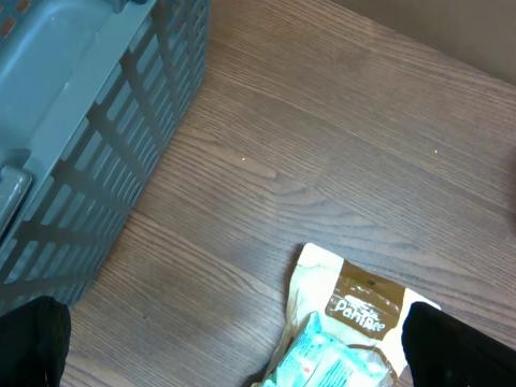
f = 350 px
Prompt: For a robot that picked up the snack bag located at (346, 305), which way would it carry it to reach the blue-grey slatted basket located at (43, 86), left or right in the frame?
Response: left

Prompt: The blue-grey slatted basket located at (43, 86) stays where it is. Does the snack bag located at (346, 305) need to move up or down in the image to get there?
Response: up

